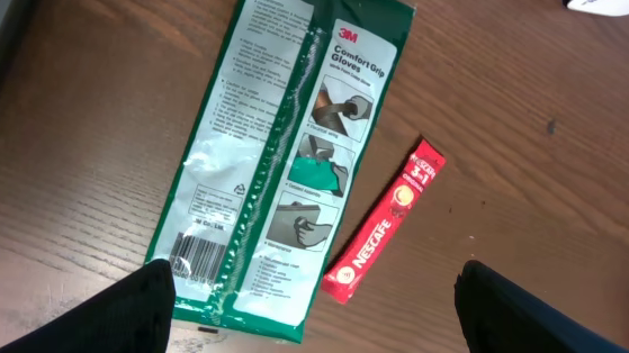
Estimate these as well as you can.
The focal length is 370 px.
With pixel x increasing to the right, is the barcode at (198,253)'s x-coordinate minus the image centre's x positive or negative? negative
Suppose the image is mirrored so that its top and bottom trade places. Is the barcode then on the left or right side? left
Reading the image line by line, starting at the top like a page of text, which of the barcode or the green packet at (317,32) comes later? the barcode
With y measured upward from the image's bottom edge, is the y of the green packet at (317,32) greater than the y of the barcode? yes
